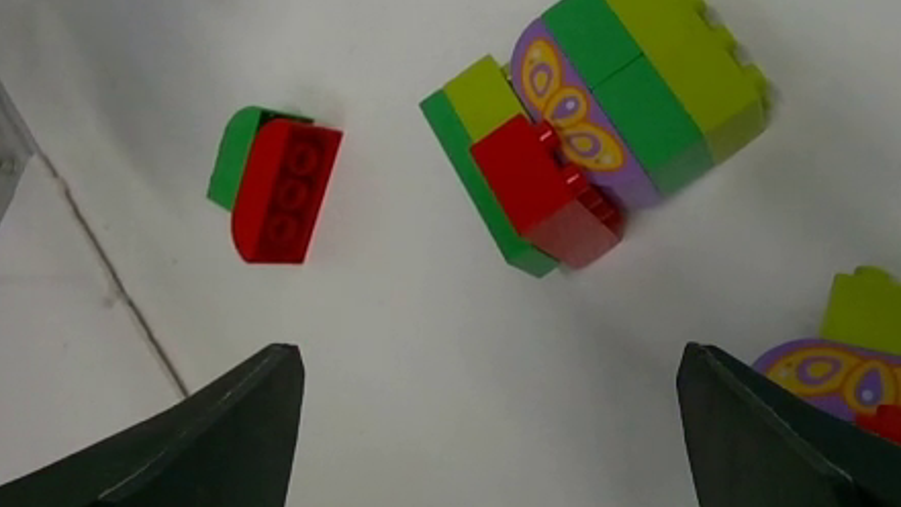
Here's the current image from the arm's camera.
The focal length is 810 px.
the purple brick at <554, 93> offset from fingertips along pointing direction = 0.12 metres
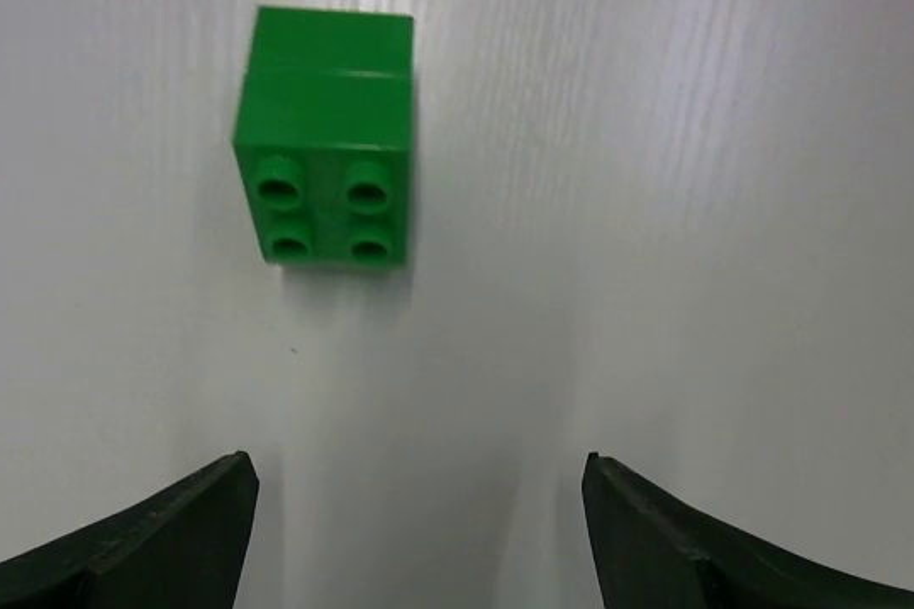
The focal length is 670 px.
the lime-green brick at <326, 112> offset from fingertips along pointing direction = 0.03 metres
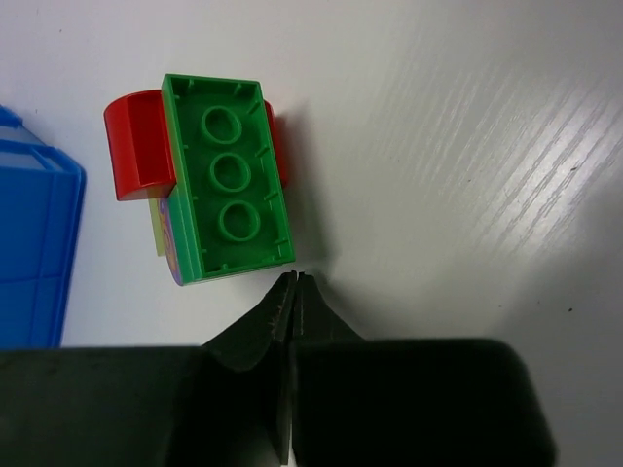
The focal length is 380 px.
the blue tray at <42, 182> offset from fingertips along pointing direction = 0.11 metres
